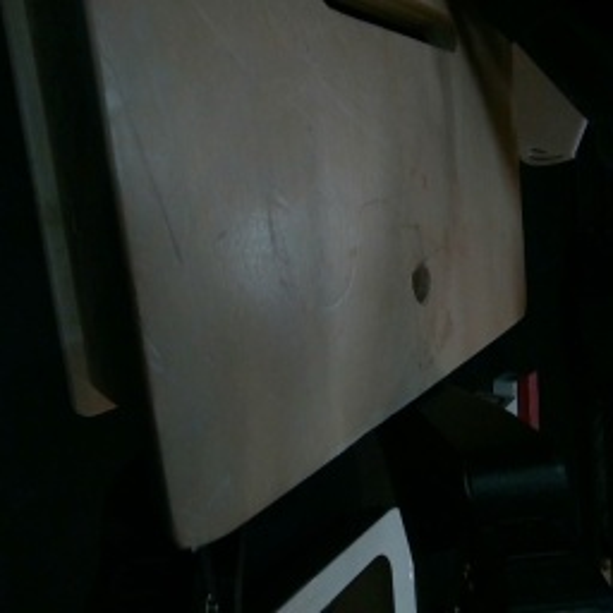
Estimate how far from the lens the spot at pixel (x=520, y=465) is. Give it in centimeters. No need to be exact.
7 cm
Estimate how far from the lens the spot at pixel (x=544, y=475) is. Give it in centimeters. No need to be exact.
7 cm
